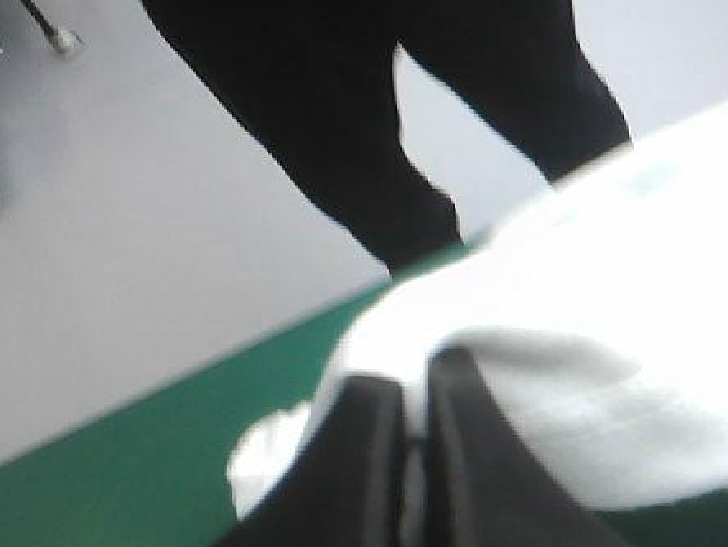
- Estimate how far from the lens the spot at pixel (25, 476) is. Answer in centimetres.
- The camera is 50.8 centimetres from the spot at pixel (25, 476).
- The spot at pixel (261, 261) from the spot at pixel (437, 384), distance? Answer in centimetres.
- Best guess: 165.0 centimetres.
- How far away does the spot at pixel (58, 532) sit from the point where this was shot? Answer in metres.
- I'd estimate 0.478 metres.
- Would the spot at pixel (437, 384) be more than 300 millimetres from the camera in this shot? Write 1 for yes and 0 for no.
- 0
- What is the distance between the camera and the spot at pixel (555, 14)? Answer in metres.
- Maybe 0.857 metres.
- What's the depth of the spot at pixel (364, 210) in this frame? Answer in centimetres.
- Somewhere near 104.5 centimetres.
